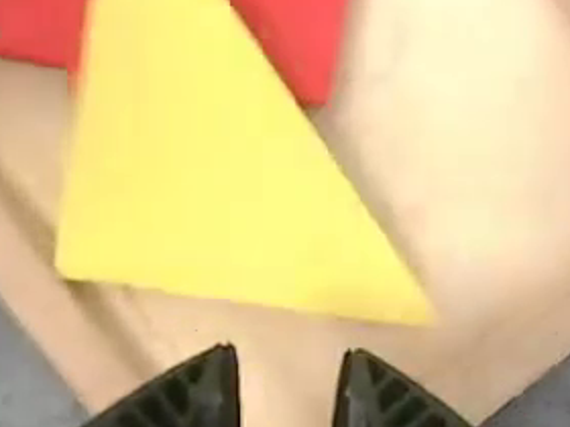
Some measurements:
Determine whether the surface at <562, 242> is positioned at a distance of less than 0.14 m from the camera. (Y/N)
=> N.
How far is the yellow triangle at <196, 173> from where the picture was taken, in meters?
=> 0.165 m.
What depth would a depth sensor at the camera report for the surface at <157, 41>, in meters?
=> 0.161 m.
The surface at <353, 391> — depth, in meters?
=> 0.119 m.
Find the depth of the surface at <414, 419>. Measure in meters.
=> 0.115 m.
